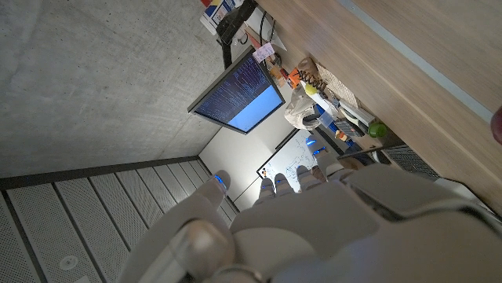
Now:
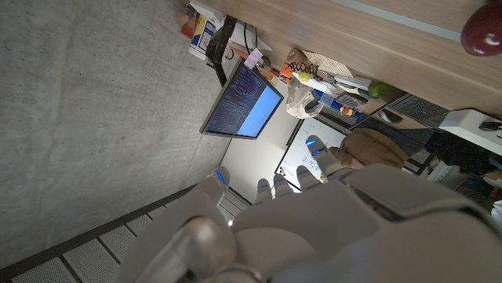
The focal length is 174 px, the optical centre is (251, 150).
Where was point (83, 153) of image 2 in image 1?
[54, 90]
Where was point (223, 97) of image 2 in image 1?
[222, 81]
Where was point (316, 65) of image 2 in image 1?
[325, 82]
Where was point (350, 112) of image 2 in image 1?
[344, 138]
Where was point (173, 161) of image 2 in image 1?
[157, 128]
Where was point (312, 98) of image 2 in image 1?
[312, 112]
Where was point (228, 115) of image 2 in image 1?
[222, 102]
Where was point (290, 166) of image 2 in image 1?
[274, 169]
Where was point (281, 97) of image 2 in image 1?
[282, 101]
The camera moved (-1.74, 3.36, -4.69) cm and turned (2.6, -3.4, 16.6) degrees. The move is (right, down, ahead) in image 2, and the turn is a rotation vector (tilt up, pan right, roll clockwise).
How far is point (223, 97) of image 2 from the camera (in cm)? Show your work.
Match in image 1: (222, 81)
Lens distortion: small, but non-square pixels can throw off triangulation
Depth ≈ 78.3 cm
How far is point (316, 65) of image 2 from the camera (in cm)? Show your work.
Match in image 1: (325, 82)
Lens distortion: small, but non-square pixels can throw off triangulation
Depth ≈ 73.5 cm
